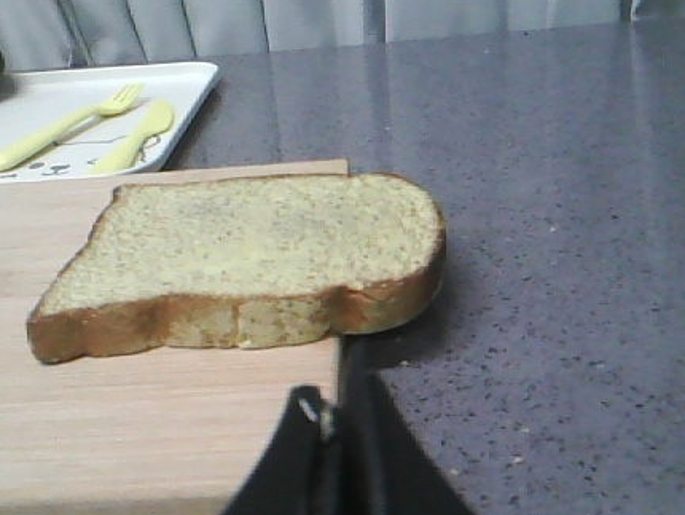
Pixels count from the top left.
**Quick one: depth of the bread at (247, 260)?**
Its depth is about 28.3cm.

**Could you work out the distance between the bread at (247, 260) and the point at (250, 393)?**
I'd say 5.7cm.

**Estimate how far from the lens the point at (105, 7) is.**
It's roughly 72.5cm from the lens.

**Estimate the camera's range to the point at (273, 158).**
Somewhere near 47.8cm.

**What is the distance between the camera and the point at (673, 491)?**
21.6cm.

**Depth of the point at (126, 201) minus depth of the point at (615, 455)?**
11.2cm behind.

